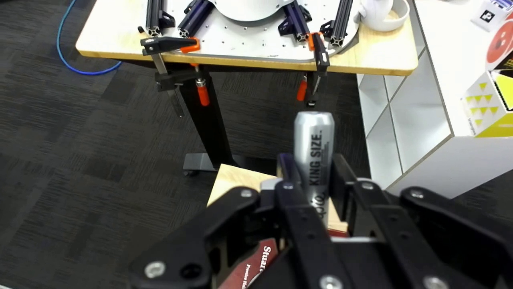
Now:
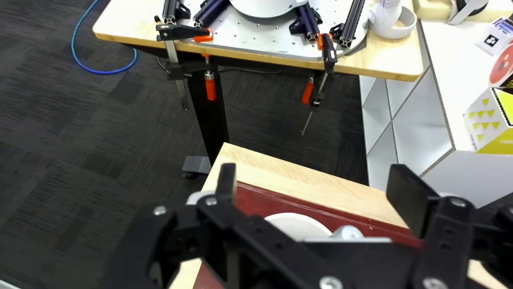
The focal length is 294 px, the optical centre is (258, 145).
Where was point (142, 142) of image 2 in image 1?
[140, 142]
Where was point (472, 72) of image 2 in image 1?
[469, 52]
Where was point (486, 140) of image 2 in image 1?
[484, 125]
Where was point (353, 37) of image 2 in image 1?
[345, 34]
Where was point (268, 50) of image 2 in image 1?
[258, 55]
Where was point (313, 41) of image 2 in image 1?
[303, 42]
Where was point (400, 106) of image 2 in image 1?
[397, 88]
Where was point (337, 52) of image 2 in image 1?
[329, 52]
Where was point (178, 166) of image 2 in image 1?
[178, 164]
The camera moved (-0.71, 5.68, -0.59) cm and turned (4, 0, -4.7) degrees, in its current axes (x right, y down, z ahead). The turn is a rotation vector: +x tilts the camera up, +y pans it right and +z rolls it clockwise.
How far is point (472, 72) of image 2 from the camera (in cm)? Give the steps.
Match in image 1: (469, 52)
Lens distortion: small
Corrected for the turn = (469, 52) rotated by (-4, 0, 4.7) degrees = (471, 91)
Shift in y = 91 − 72 = 19 px
Pixels from centre = 91 − 145 = -54 px
Depth = (focal length × move down − pixels from centre × move ahead) / shift = (294 × 5.68 − (-54) × (-0.59)) / 19 = (1669.92 − 31.86) / 19 = 1638.06 / 19 = 86.2 cm
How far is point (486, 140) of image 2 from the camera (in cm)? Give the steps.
Match in image 1: (484, 125)
Lens distortion: small
Corrected for the turn = (484, 125) rotated by (-4, 0, 4.7) degrees = (484, 164)
Shift in y = 164 − 140 = 24 px
Pixels from centre = 164 − 145 = 19 px
Depth = (focal length × move down − pixels from centre × move ahead) / shift = (294 × 5.68 − 19 × (-0.59)) / 24 = (1669.92 − (-11.21)) / 24 = 1681.13 / 24 = 70.0 cm
